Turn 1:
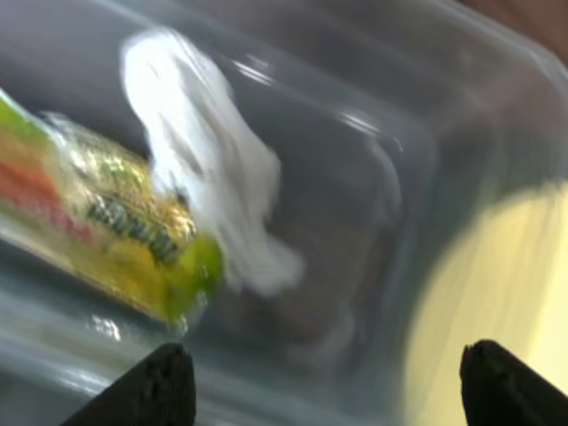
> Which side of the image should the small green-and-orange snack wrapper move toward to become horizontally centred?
Right.
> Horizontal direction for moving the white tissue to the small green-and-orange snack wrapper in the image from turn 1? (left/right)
Left.
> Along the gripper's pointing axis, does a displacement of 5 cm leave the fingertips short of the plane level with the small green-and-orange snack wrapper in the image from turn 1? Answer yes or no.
Yes.
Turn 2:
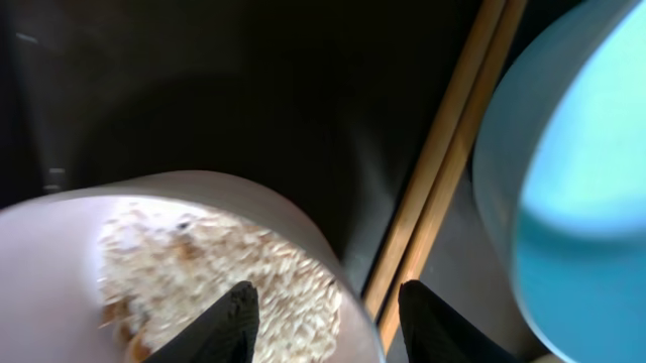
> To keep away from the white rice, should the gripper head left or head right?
Right.
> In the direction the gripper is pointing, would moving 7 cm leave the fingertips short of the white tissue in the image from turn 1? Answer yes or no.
Yes.
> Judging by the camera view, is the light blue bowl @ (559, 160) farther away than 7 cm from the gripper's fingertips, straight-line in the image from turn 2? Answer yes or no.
Yes.
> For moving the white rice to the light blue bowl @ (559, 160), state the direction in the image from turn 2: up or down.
Up.
